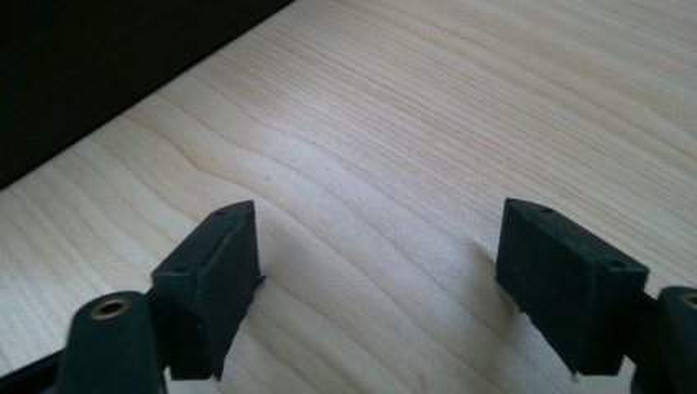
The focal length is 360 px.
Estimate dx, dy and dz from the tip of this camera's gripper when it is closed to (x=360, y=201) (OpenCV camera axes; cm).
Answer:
(-0.5, -0.5, 0.3)

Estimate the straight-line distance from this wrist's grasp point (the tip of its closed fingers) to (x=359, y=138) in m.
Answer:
0.032

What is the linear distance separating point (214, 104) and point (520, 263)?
0.387 ft

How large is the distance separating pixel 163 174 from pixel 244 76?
0.052 metres

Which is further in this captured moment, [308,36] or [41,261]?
[308,36]

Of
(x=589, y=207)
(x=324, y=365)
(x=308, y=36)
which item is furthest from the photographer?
(x=308, y=36)

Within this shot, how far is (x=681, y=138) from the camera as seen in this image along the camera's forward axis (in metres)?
0.129

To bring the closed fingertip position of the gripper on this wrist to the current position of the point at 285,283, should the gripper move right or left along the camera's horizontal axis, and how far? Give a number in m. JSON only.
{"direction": "left", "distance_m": 0.027}

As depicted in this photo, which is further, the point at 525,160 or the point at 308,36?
the point at 308,36

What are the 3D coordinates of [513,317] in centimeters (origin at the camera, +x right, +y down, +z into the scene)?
(4.5, 3.3, 9.7)

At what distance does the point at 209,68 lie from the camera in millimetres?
147

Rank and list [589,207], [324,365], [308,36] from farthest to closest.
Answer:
[308,36] → [589,207] → [324,365]

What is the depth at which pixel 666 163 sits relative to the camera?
0.405ft

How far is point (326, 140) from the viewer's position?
12.8cm

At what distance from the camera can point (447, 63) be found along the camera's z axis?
0.489 ft

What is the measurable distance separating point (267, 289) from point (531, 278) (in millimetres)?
68

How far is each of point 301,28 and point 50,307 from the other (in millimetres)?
138

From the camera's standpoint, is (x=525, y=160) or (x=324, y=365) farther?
(x=525, y=160)

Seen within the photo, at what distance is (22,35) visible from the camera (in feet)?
0.324

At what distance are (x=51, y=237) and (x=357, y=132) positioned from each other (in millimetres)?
103

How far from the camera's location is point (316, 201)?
0.379 feet

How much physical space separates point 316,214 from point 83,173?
82 millimetres

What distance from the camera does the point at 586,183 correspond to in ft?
0.392

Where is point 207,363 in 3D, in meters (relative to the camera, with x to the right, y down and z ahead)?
(-0.025, 0.030, 0.063)

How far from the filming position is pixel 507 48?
15.4cm

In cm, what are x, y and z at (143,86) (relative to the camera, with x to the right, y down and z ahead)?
(-7.7, -4.2, 13.4)

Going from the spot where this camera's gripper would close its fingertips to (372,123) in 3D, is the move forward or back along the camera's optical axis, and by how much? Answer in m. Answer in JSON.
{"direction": "forward", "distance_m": 0.020}
